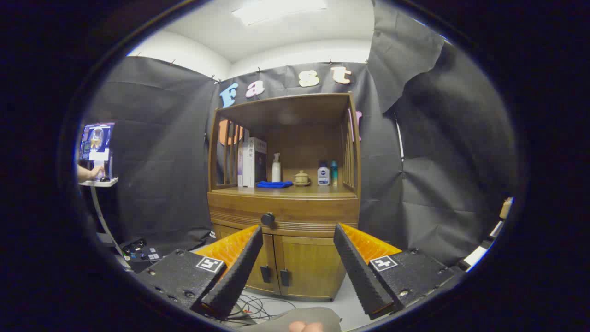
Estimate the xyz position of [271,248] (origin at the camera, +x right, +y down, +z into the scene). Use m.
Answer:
(-0.098, 0.327, 0.451)

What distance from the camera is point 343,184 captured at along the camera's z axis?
72.9 cm

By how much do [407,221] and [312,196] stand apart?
787mm

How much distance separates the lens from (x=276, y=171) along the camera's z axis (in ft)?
2.579

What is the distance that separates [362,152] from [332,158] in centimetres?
38.9

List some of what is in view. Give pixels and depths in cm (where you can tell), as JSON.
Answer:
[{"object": "white spray bottle", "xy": [276, 168], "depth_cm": 79.0}, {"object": "drawer", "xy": [283, 216], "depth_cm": 45.0}, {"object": "screen", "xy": [95, 140]}, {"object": "small stand", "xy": [99, 182]}, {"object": "small lidded pot", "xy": [302, 178], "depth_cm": 73.5}, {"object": "wooden cabinet", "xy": [283, 257], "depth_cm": 44.2}]

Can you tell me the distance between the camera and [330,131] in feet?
2.610

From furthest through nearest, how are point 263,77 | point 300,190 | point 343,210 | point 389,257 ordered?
point 263,77 → point 300,190 → point 343,210 → point 389,257

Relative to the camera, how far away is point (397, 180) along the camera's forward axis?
887 mm

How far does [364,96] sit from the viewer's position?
1.053 m

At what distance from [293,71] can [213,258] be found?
1692 mm

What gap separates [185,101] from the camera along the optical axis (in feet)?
3.145

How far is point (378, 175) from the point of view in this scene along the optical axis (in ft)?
3.156

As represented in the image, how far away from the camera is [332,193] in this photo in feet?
1.668

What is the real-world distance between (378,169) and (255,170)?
826 mm

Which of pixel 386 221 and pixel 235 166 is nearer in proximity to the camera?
pixel 235 166

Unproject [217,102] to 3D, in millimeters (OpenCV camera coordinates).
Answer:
(-921, -849, 1323)

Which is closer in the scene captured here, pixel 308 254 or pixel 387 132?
pixel 308 254
